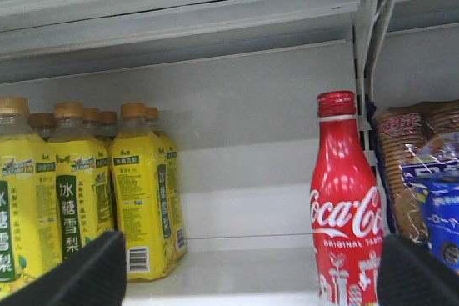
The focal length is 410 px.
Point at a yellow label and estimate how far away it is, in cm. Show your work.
Pixel: (137, 153)
Opposite edges: (135, 134), (148, 279)
Apparent size = √((148 − 135)² + (279 − 134)²) = 146 px
Real size ≈ 17.3 cm
Depth = focal length × real size / apparent size = 410 × 17.3 / 146 = 48.6 cm
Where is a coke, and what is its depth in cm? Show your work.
Pixel: (346, 216)
Opposite edges: (313, 225), (382, 220)
Apparent size = √((382 − 313)² + (225 − 220)²) = 69 px
Real size ≈ 4.9 cm
Depth = focal length × real size / apparent size = 410 × 4.9 / 69 = 29.1 cm
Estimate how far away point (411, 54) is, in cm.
54.1
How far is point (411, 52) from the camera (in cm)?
54.1
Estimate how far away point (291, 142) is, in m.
0.574
